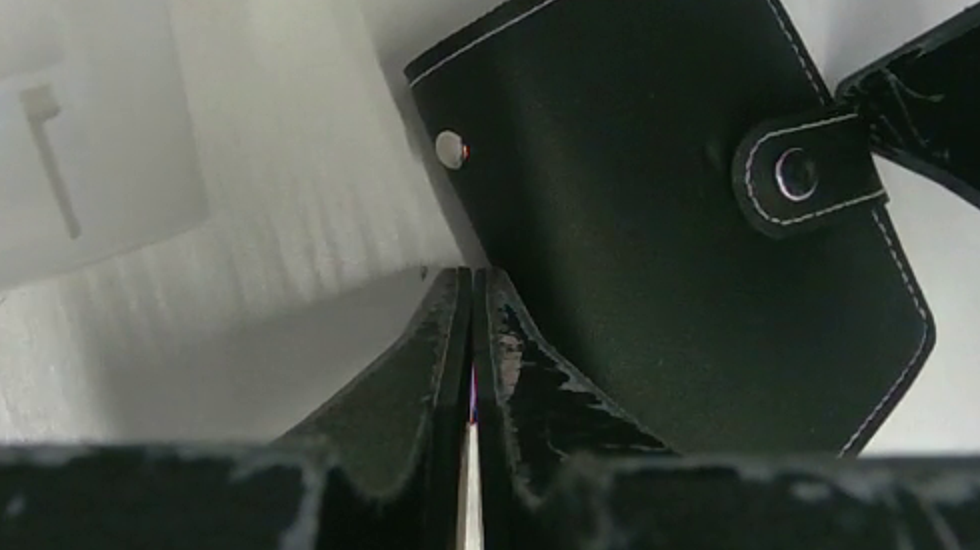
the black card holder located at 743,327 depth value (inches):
6.2
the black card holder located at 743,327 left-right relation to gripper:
right
